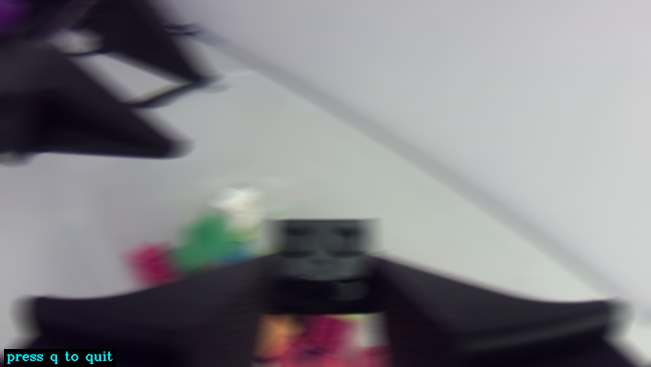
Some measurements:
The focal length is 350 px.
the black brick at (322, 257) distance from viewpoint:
4.1 in.
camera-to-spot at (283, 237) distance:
4.1 in.
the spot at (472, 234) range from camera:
16.7 in.
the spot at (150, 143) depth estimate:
5.2 in.
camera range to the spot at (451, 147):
18.9 in.
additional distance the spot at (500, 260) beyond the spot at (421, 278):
12.7 in.
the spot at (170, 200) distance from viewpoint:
15.3 in.
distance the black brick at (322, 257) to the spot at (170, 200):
13.3 in.
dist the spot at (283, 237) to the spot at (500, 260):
15.1 in.
